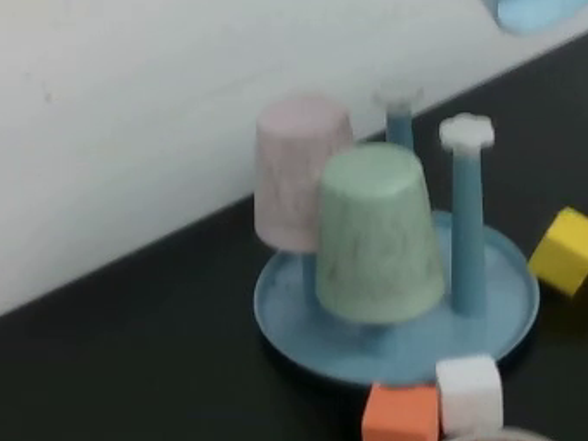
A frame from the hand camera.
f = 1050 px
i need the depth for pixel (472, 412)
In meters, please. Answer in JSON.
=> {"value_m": 0.628}
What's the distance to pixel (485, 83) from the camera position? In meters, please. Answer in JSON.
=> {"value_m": 1.036}
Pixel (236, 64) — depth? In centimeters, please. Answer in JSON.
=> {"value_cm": 81.4}
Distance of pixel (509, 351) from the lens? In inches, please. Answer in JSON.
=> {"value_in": 27.0}
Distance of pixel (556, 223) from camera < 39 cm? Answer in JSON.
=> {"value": false}
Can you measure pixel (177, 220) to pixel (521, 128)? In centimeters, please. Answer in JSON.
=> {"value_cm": 32.8}
